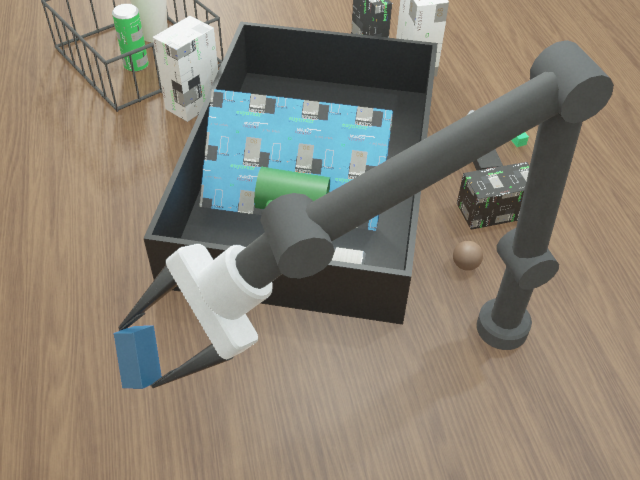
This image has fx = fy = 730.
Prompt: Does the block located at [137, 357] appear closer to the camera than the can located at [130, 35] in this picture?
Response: yep

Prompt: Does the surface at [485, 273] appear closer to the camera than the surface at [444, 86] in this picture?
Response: yep

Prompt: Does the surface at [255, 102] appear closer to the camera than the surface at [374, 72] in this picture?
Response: yep

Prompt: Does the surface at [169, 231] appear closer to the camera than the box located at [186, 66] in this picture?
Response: yep

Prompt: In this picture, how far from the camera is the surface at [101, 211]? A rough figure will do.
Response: Its depth is about 1.3 metres.

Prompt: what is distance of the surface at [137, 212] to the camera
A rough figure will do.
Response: 1.3 metres, roughly.

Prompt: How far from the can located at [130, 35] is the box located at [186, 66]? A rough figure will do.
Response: Just about 0.2 metres.

